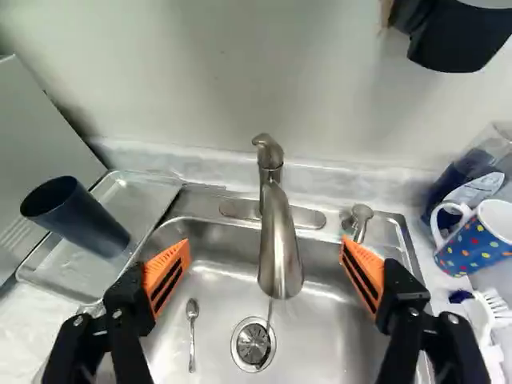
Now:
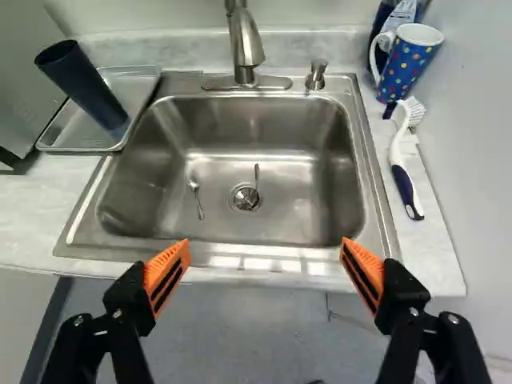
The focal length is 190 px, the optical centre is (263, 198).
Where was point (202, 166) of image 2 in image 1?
[205, 284]
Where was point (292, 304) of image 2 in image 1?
out of view
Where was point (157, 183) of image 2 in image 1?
hidden
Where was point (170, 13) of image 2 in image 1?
[199, 135]
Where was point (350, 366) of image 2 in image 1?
out of view
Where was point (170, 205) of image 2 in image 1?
[159, 341]
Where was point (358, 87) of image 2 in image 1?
[409, 239]
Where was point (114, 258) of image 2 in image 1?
out of view
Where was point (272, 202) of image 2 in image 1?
[287, 358]
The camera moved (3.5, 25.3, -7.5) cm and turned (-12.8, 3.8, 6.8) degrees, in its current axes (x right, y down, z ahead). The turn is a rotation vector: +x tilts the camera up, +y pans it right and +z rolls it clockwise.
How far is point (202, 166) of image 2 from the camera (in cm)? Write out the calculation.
Same point in image 1: (205, 284)
Lens distortion: small
Without the rotation = (205, 284) rotated by (12.8, -3.8, -6.8) degrees = (204, 245)
Parallax in y = 245 − 166 = 79 px
Pixels from centre = 245 − 198 = 47 px
Depth = (focal length × move down − pixels from centre × move ahead) ÷ parallax = (190 × 25.3 − 47 × (-7.5)) ÷ 79 = (4807 − (-352.5)) ÷ 79 = 5159.5 ÷ 79 = 65.3 cm
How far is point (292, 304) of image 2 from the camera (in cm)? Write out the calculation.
Same point in image 1: out of view, so can't triangulate
Estimated depth ≈ 103.2 cm
